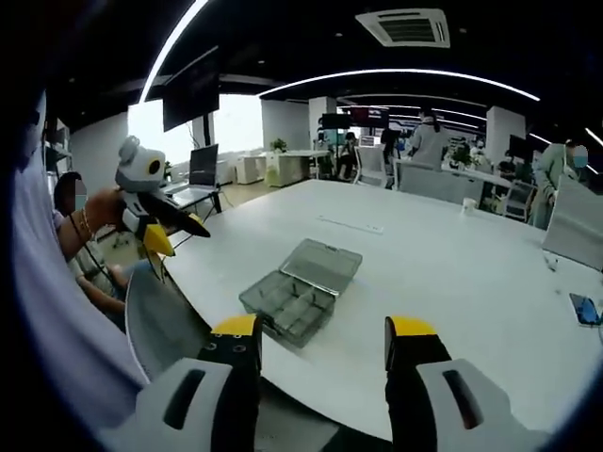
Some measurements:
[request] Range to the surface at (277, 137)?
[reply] Roughly 5.53 m
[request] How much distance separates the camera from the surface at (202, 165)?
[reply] Roughly 0.96 m
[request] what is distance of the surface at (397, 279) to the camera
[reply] Roughly 0.46 m
